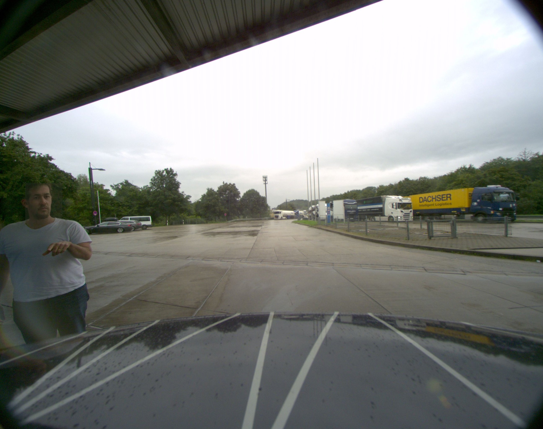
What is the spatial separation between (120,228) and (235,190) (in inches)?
1484

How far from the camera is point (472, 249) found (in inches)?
277

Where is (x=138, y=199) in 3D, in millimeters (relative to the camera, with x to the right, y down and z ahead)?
(-29559, -3647, 41900)

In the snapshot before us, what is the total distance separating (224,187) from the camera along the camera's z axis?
188 ft

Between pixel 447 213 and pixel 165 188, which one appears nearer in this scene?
pixel 447 213

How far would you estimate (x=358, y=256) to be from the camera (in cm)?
731

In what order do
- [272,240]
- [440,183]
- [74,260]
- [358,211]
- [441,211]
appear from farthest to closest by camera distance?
[440,183] → [358,211] → [441,211] → [272,240] → [74,260]

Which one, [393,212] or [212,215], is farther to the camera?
[212,215]

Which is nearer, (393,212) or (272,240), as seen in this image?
(272,240)

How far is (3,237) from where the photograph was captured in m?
1.40

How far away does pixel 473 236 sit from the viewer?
31.7 ft

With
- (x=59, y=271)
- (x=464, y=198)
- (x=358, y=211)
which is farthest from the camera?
(x=358, y=211)

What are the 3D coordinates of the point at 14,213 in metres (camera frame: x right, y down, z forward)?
(-1.95, -0.02, 1.44)

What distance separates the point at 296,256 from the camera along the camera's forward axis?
7.39m

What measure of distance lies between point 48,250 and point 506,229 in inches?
571

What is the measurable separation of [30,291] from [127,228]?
86.9ft

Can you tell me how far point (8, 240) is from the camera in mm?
1428

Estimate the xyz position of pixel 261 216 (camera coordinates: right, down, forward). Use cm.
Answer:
(-402, 6, 7158)

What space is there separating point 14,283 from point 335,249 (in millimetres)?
8898

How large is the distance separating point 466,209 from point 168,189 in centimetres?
4989

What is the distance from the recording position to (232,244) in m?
11.1

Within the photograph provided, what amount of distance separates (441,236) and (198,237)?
52.1 feet

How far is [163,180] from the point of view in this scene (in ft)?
137
